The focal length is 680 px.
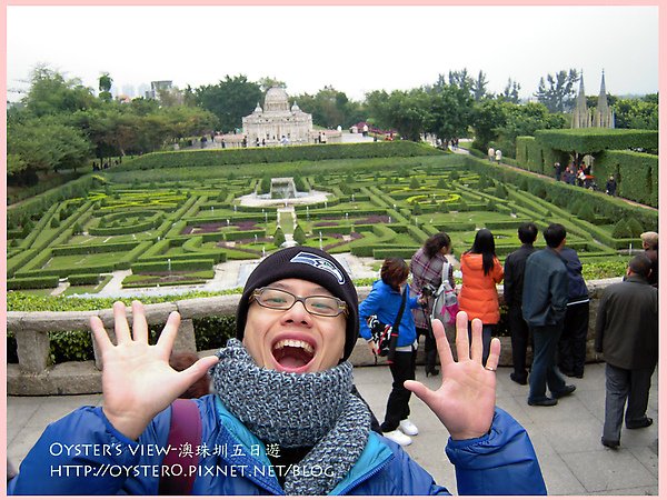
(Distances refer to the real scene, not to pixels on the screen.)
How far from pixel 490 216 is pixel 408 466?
24.2 m

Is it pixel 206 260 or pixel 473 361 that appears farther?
pixel 206 260

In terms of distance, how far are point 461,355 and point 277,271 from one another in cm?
65

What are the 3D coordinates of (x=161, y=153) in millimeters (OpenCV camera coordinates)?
(-12124, -6788, 47781)

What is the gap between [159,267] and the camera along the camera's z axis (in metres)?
18.4

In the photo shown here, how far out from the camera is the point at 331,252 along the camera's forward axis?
20.3 meters

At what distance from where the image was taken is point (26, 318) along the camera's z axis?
5770 millimetres

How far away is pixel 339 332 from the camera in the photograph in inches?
85.8

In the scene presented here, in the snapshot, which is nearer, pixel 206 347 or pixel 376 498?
pixel 376 498

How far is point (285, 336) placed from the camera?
2109 mm

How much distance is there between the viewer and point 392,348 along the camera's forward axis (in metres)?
5.19

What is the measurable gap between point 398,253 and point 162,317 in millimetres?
13316

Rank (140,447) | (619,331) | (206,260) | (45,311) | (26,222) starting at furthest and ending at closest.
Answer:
(26,222) > (206,260) > (45,311) > (619,331) > (140,447)

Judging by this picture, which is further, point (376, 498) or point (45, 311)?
point (45, 311)

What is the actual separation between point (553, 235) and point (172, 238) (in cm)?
1789

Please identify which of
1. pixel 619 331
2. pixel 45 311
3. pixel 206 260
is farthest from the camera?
pixel 206 260

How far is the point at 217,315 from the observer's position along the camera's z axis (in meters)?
6.15

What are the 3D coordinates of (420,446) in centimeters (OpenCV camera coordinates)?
(65, 147, 507)

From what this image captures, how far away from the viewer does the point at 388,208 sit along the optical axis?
88.9 ft

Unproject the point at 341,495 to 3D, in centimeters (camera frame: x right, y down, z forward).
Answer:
(2, 68, 188)

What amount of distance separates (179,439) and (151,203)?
30160 mm

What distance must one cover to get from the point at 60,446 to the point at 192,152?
47793 millimetres

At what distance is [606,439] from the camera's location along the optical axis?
4.98 metres
